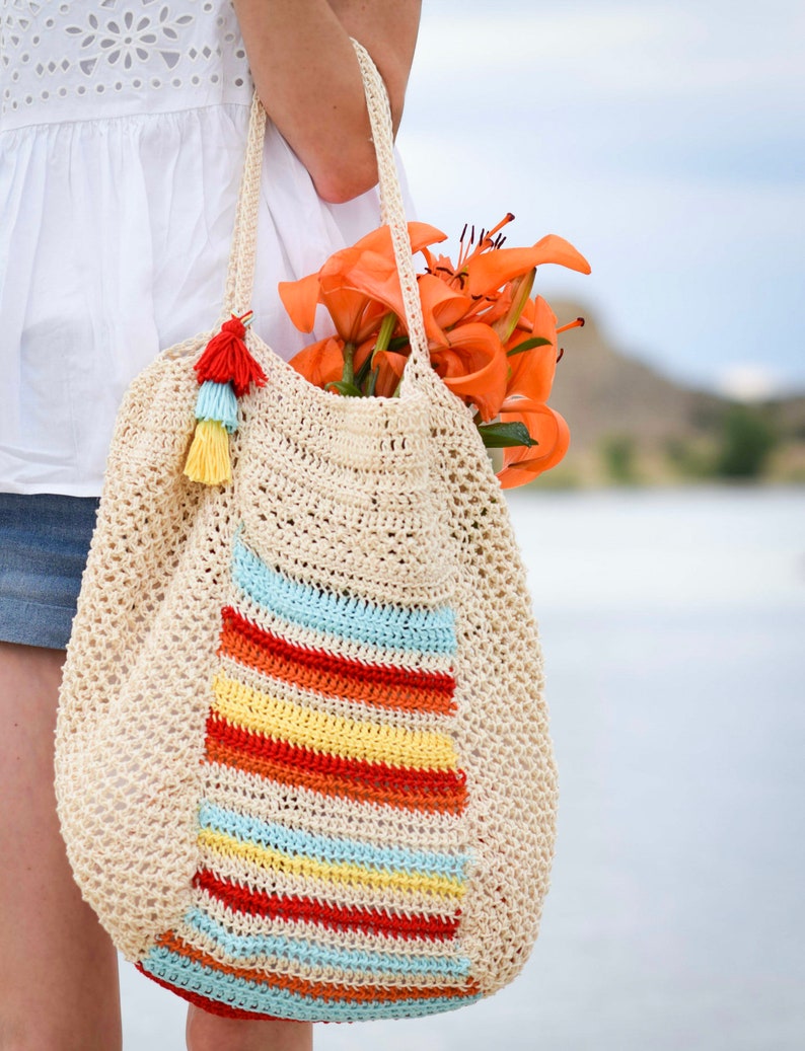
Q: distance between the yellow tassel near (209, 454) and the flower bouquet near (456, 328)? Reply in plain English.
My estimate is 0.7 feet.
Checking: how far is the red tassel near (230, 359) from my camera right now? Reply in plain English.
I'd estimate 4.2 feet.
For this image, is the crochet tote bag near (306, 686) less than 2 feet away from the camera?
nope
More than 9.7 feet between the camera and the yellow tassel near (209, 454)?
nope
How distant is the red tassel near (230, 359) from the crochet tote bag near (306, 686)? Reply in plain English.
roughly 0.8 feet
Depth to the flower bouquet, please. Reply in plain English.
4.5 feet, roughly.
